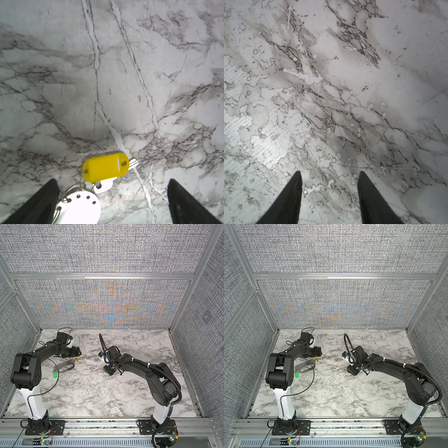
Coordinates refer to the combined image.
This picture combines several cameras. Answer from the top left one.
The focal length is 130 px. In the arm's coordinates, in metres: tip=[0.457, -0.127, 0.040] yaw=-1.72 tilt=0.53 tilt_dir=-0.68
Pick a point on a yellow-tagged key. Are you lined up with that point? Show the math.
Yellow-tagged key: pixel (105, 167)
Going straight down, the gripper lands at: (101, 170)
Error right in the picture ≈ 0.004 m
Error up in the picture ≈ 0.002 m
Picture right, in the arm's axes = (cos(yaw), sin(yaw)) = (cos(-1.72), sin(-1.72)) = (-0.149, -0.989)
Picture up, in the arm's axes = (-sin(yaw), cos(yaw)) = (0.989, -0.149)
Move = error right × picture right + error up × picture up = 0.004 × (-0.149, -0.989) + 0.002 × (0.989, -0.149) = (0.001, -0.004) m
Goal = tip + move = (0.457, -0.127) + (0.001, -0.004) = (0.458, -0.131) m
Distance to move = √(0.001² + (-0.004)²) = 0.004 m
Lined up (within 0.02 m)? 0.004 < 0.02, so yes
